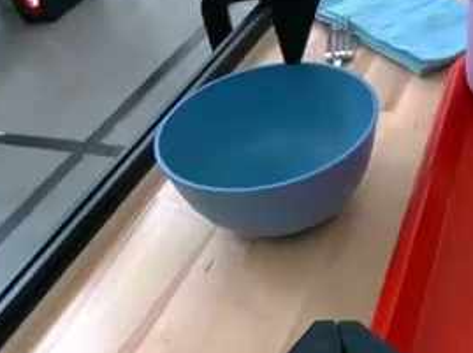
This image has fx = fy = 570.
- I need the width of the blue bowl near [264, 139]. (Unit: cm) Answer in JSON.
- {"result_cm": 14.4}
